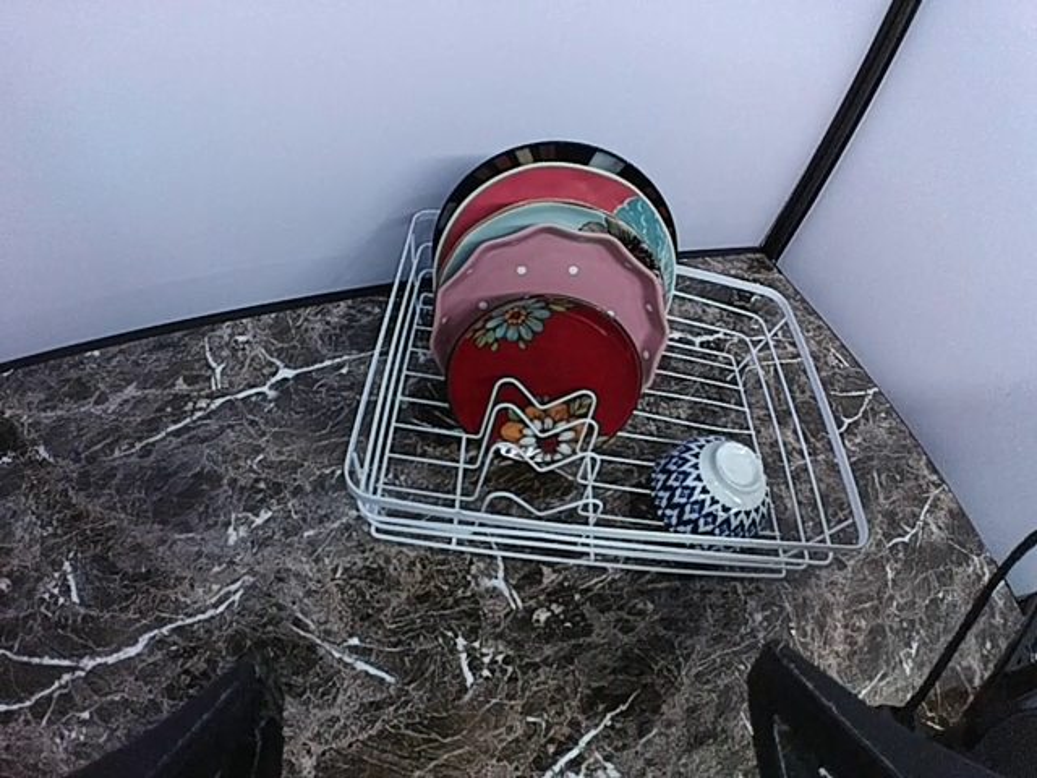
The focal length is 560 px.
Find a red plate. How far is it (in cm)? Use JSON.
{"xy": [559, 347], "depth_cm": 43.4}
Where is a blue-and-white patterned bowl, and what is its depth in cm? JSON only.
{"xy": [710, 482], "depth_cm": 42.8}
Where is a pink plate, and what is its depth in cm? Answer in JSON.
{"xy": [541, 260], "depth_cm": 42.8}
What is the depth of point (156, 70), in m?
0.332
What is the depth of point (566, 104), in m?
0.528
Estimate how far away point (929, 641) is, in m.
0.441
